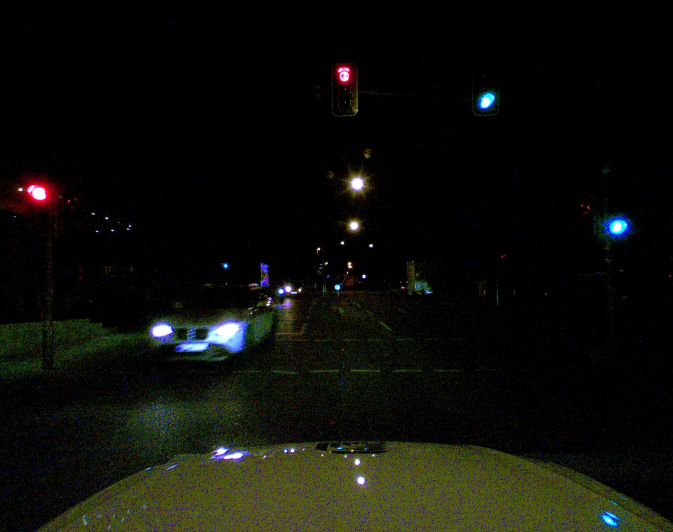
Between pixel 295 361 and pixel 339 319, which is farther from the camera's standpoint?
pixel 339 319

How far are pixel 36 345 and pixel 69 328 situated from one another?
1.09 m

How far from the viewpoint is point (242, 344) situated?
27.3ft

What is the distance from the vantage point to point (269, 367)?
7.69m

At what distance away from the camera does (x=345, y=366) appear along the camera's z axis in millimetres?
7807

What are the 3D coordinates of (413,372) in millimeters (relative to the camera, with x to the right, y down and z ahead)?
(1272, 1740, 7070)

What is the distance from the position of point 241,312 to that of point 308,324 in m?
6.71

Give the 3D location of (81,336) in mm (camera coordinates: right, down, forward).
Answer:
(-6398, 1755, 10949)

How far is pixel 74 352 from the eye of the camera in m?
9.16

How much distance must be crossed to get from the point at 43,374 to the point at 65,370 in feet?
1.24

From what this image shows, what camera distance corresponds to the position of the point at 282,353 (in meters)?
9.07

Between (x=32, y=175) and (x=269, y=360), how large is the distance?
255 inches

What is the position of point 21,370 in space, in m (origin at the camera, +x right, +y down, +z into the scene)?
(-5.37, 1.76, 7.45)

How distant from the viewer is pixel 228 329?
27.1 ft

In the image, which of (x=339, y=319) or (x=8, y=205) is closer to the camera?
(x=8, y=205)

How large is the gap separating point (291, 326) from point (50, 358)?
8.11 m

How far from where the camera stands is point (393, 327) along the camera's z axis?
1408cm

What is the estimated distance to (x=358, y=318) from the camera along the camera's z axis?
17655 millimetres

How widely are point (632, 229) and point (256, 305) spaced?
29.2 metres

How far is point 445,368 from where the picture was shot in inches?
293
